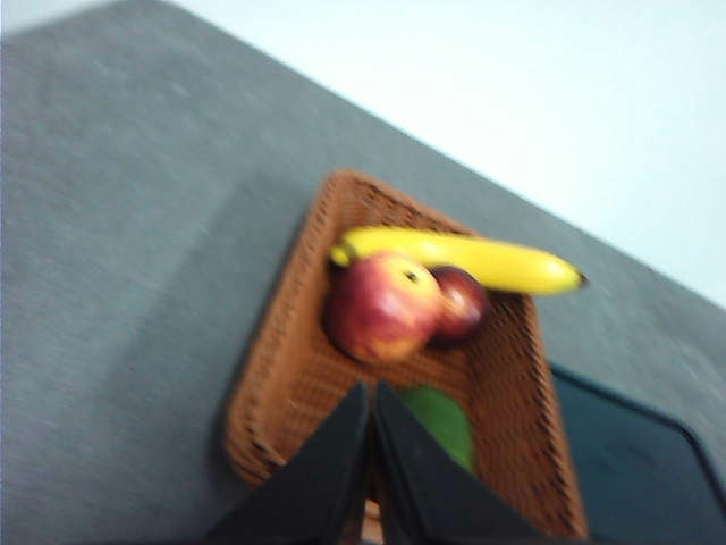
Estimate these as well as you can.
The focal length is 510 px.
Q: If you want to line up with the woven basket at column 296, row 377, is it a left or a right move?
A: I'm going with left.
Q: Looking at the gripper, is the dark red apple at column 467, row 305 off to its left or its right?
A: The answer is right.
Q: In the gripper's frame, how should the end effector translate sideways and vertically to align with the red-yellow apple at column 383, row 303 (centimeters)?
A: In the tool frame, pointing the fingers straight at the red-yellow apple at column 383, row 303 calls for a shift of 0.7 cm right and 5.6 cm down.
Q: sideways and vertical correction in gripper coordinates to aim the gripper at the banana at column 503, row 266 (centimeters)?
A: The in-plane displacement from the gripper axis to the banana at column 503, row 266 amounts to 10.2 cm right and 6.5 cm down.
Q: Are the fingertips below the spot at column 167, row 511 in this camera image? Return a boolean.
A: False.
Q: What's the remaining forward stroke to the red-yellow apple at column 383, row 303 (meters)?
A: About 0.181 m, forward only.
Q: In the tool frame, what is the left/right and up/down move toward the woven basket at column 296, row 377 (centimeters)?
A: To line the gripper up with the woven basket at column 296, row 377 in its own frame, it should move 4.7 cm left and 9.9 cm down.
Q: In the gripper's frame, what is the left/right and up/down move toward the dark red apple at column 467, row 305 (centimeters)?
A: The alignment correction needed for the dark red apple at column 467, row 305 in the gripper's own frame is 6.8 cm right and 8.0 cm down.
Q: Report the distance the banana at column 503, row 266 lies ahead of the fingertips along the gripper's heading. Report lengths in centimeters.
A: 27.5 cm from the fingertips.
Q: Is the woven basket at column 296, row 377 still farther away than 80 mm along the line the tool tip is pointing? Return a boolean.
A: True
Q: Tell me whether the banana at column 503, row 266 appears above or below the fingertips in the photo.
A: The banana at column 503, row 266 appears above the fingertips in the photo.
